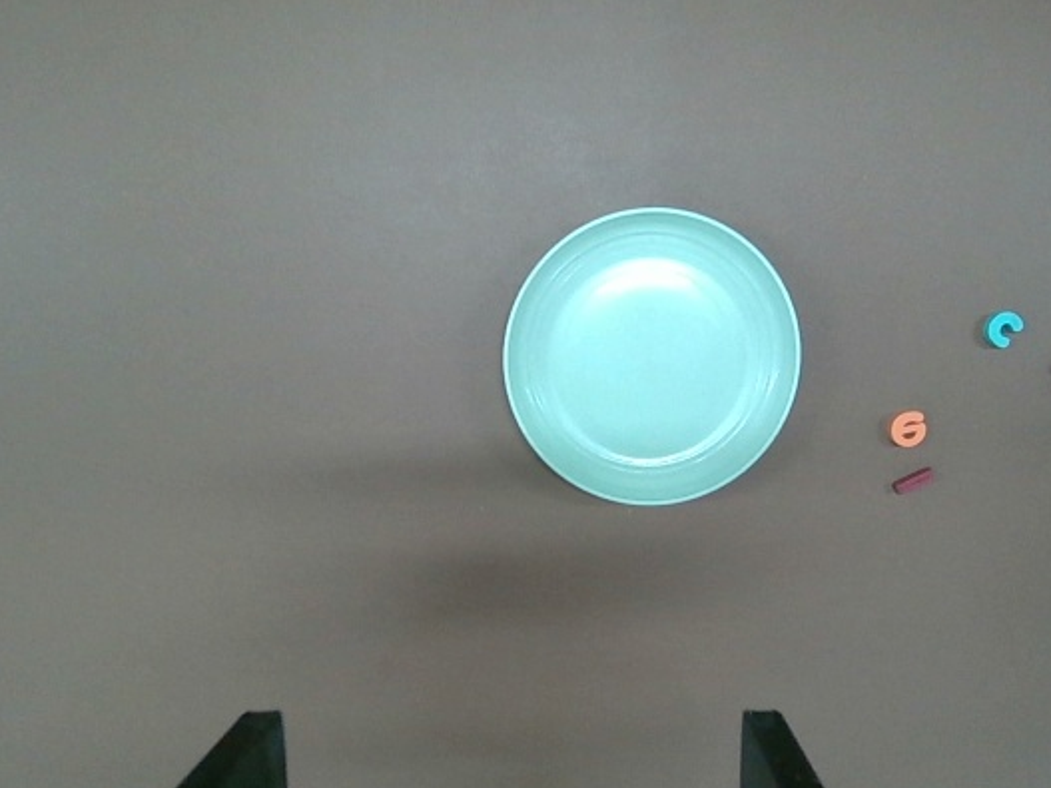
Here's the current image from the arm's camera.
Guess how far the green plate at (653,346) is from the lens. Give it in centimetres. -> Roughly 53.2 centimetres.
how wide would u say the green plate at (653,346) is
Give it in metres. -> 0.197 metres or so.
